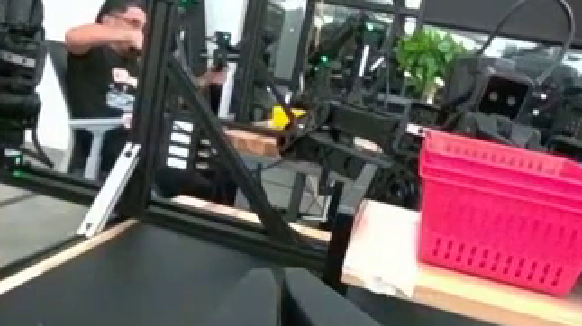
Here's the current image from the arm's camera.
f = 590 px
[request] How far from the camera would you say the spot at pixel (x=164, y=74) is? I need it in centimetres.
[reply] ~77.9 cm.
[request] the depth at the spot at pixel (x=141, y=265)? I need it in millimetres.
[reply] ~627 mm.
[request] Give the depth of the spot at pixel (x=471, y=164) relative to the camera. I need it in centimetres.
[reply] ~40.1 cm.
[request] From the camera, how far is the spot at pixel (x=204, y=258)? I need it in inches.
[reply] ~27.0 in.
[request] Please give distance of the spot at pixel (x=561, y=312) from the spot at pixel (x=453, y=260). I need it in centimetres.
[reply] ~7.2 cm.
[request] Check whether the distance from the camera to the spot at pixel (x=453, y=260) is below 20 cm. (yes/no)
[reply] No.
